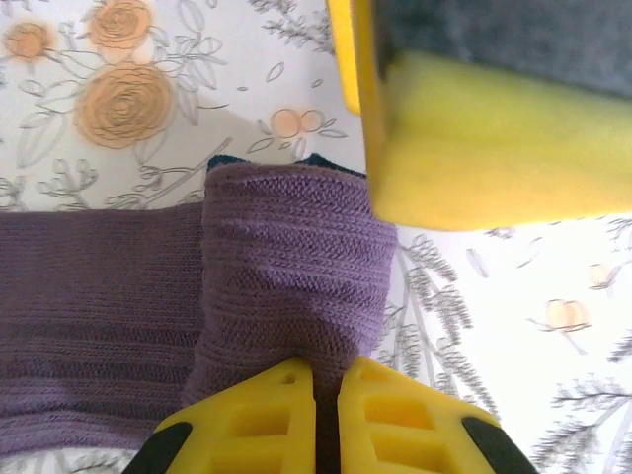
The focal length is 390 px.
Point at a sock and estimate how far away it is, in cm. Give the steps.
Location: (102, 320)
Edges: (98, 211), (102, 446)
Span in the image = sqrt((102 - 98)**2 + (446 - 211)**2) = 235 px
Real span ~ 7.6 cm
Depth = focal length * real span / span in the image = 390 * 7.6 / 235 = 12.6 cm
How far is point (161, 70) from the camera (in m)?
0.156
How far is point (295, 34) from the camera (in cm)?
15.9
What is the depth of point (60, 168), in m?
0.144
